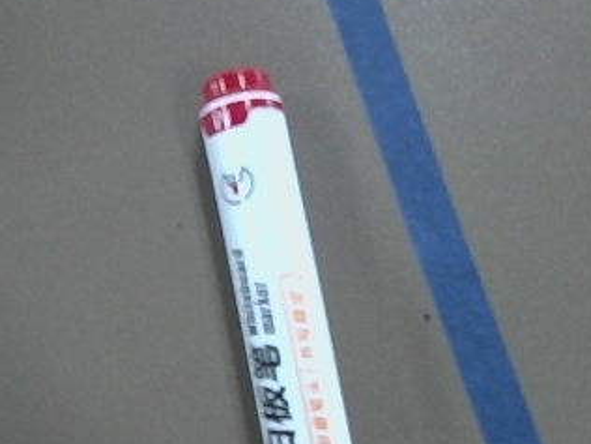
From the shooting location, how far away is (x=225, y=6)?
177 millimetres

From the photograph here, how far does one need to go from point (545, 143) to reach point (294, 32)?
2.14 inches

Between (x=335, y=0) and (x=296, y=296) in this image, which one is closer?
(x=296, y=296)

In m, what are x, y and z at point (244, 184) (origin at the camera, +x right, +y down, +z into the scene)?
(-0.009, -0.007, 0.155)

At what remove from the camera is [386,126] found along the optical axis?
17.4 centimetres

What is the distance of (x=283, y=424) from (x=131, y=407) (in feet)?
0.105

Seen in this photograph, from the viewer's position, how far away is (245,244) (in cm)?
15.3

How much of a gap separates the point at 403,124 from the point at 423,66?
0.042ft

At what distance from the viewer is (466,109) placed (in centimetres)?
17.5

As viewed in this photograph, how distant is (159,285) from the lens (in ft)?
0.541

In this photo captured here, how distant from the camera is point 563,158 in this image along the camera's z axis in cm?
17.4

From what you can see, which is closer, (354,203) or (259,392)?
(259,392)

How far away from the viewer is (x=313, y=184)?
0.171 metres

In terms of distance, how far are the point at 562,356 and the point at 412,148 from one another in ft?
0.163

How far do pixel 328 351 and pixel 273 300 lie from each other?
0.043ft

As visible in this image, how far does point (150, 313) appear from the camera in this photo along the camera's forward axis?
16.4 cm

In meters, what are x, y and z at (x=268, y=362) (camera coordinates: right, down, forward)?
(-0.005, 0.024, 0.148)

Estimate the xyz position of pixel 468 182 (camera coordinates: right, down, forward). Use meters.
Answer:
(0.034, -0.008, 0.172)

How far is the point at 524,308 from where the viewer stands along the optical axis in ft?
0.550

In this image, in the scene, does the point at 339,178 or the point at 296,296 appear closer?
the point at 296,296

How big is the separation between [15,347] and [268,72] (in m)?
0.072
